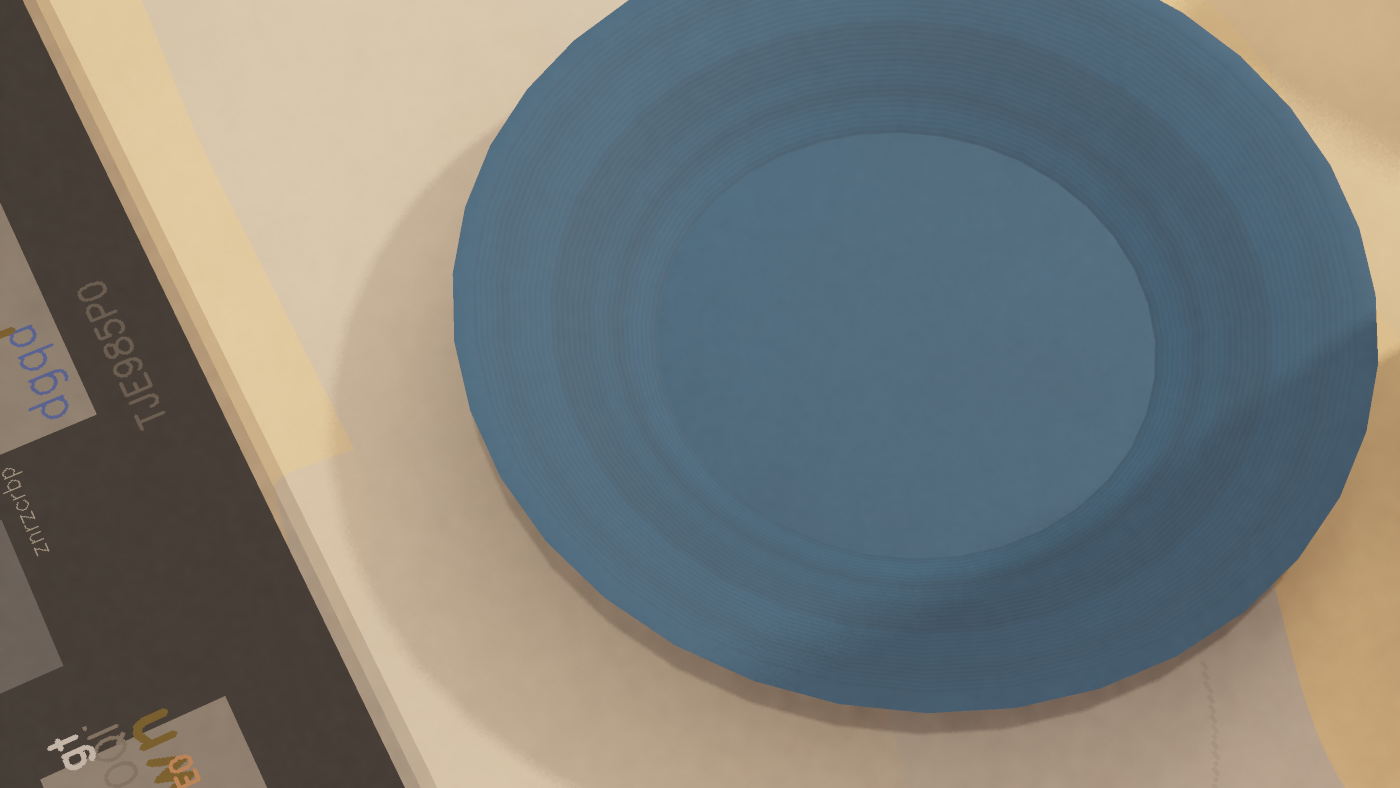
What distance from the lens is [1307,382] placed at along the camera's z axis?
37.6 cm

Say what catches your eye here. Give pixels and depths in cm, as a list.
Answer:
- plate (916,337): 39.3 cm

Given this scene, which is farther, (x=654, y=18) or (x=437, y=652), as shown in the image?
(x=654, y=18)

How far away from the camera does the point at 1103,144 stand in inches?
15.99

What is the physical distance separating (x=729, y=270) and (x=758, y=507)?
0.043 metres

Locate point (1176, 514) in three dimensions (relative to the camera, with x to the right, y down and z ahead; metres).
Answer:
(0.071, 0.018, 0.369)

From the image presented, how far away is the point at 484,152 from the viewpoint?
0.414 metres

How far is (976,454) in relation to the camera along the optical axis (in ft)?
1.253

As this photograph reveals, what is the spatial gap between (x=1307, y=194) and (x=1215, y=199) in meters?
0.015

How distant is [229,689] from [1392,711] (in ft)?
2.749

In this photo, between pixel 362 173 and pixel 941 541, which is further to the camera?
pixel 362 173

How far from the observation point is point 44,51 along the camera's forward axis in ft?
4.325

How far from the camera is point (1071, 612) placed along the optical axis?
1.176 ft

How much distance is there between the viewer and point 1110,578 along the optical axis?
36.3 cm

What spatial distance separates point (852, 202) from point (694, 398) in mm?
46

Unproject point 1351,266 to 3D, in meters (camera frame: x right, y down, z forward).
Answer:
(0.101, -0.020, 0.383)

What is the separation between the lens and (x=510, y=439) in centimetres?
36.5

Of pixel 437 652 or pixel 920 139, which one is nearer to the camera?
pixel 437 652
